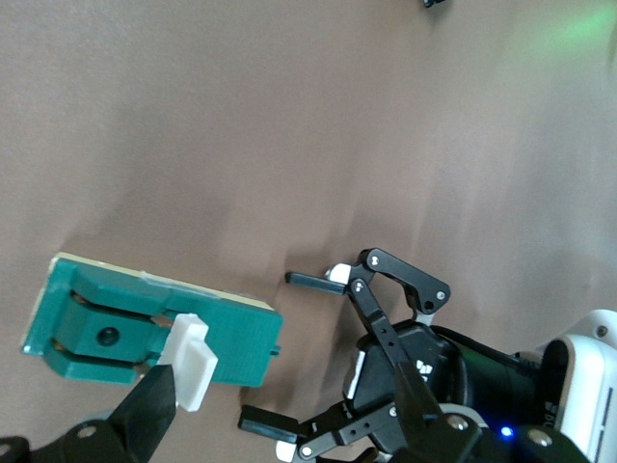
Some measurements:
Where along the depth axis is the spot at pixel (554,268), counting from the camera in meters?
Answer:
0.406 meters
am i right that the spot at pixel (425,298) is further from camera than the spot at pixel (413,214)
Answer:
nope
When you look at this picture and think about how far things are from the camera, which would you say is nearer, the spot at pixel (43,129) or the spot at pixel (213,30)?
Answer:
the spot at pixel (43,129)
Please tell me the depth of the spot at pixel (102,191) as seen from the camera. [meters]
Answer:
0.191 meters
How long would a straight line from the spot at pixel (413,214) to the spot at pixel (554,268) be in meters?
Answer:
0.223 meters
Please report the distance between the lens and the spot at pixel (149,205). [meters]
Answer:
0.203 meters
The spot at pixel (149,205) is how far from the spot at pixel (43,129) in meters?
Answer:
0.059 meters
